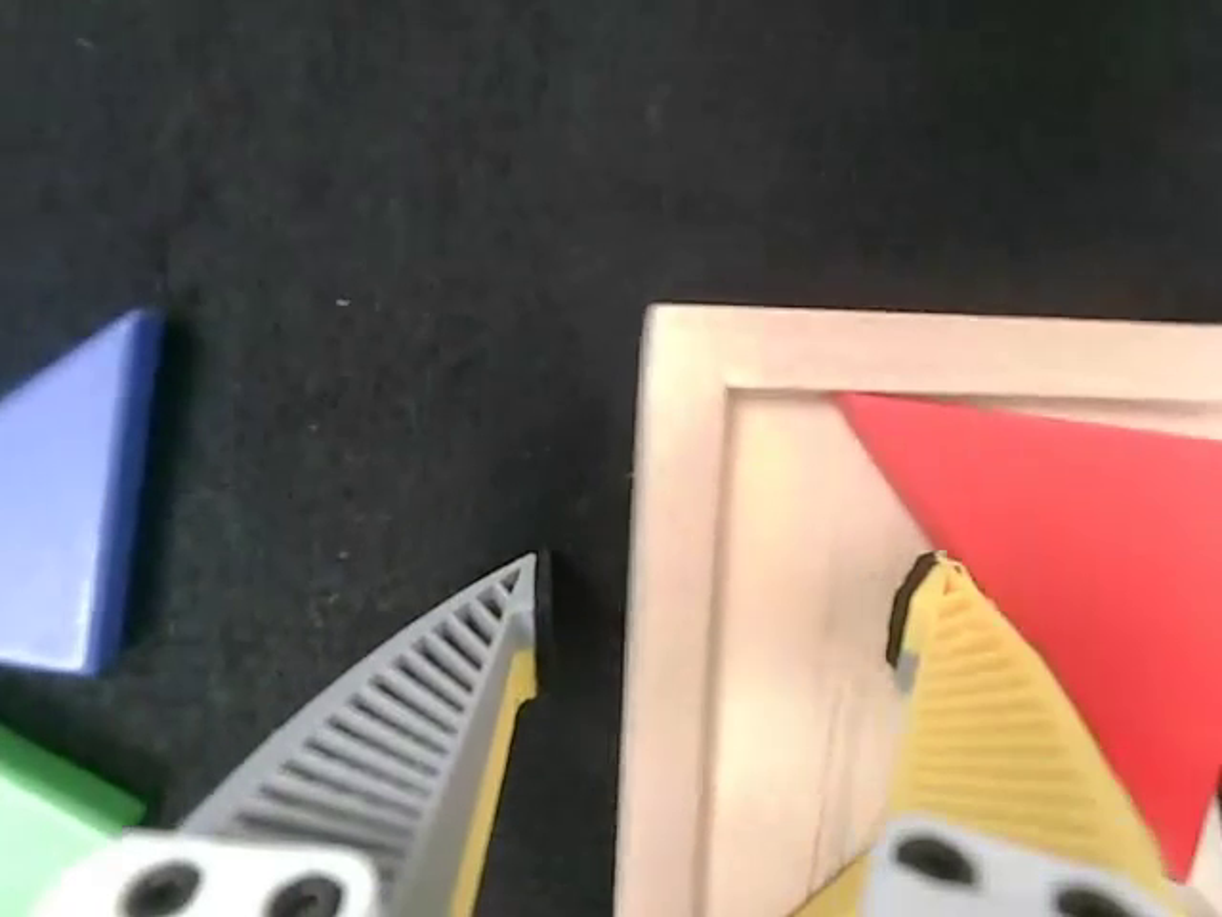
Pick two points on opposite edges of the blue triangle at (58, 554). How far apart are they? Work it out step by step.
True size: about 4.2 cm
Edges: (43, 671), (86, 340)
Apparent size = sqrt((86 - 43)^2 + (671 - 340)^2) = 334 px
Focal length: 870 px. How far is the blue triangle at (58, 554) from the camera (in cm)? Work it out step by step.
Depth = focal length * true size / apparent size = 870 * 4.2 / 334 = 10.9 cm
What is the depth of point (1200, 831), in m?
0.13
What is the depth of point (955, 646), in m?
0.10
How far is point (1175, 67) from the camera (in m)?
0.11
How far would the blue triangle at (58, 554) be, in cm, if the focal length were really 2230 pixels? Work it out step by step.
Depth = focal length * true size / apparent size = 2230 * 4.2 / 334 = 28.0 cm
